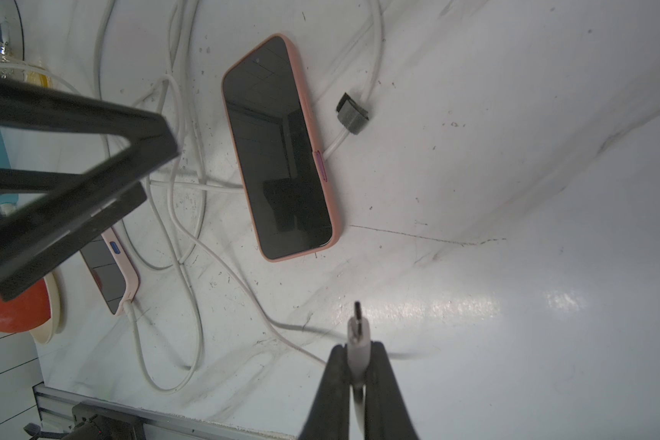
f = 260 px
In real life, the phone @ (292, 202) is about 0.153 m long.
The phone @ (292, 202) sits 0.199 m from the camera.
